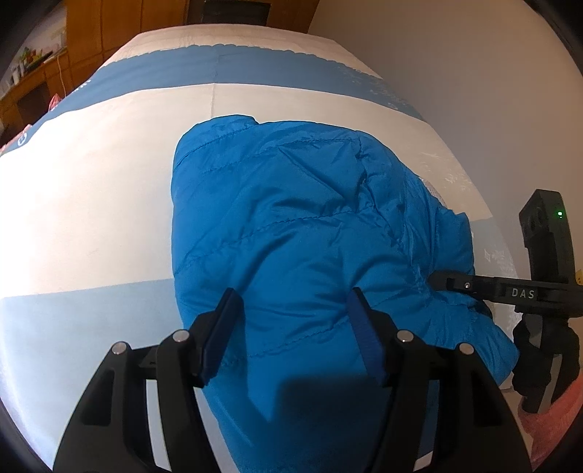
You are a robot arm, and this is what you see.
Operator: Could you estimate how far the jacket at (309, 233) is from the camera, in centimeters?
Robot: 12.6cm or so.
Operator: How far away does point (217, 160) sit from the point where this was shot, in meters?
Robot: 0.138m or so.
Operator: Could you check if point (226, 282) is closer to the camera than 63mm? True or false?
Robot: false
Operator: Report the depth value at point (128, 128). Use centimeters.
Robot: That's 22.3cm.
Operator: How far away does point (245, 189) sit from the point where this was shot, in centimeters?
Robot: Close to 12.7cm.
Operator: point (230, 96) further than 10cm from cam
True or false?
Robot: true
